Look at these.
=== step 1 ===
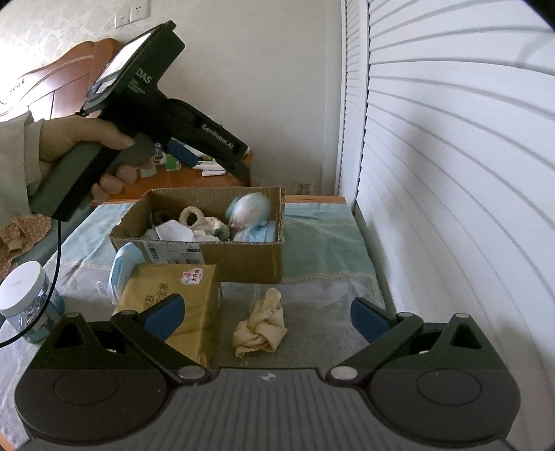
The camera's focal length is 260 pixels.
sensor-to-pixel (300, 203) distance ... 0.47 meters.
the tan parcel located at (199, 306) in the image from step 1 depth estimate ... 0.22 meters.
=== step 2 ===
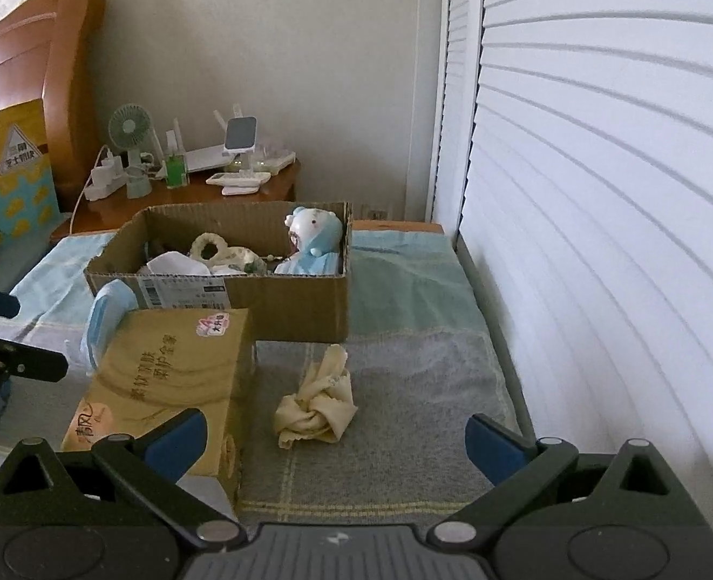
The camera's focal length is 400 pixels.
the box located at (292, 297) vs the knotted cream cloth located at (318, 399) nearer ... The knotted cream cloth.
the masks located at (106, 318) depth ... 0.24 meters.
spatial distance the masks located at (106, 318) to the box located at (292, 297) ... 0.14 meters.
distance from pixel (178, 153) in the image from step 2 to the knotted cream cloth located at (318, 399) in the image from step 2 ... 0.75 meters.
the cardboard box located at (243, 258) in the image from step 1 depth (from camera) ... 0.29 meters.
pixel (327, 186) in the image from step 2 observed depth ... 1.03 meters.
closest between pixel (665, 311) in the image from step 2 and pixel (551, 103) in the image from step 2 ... Pixel (665, 311) in the image from step 2.
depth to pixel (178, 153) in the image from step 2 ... 0.79 meters.
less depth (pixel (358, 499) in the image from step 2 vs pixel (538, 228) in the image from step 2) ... Pixel (358, 499) in the image from step 2.
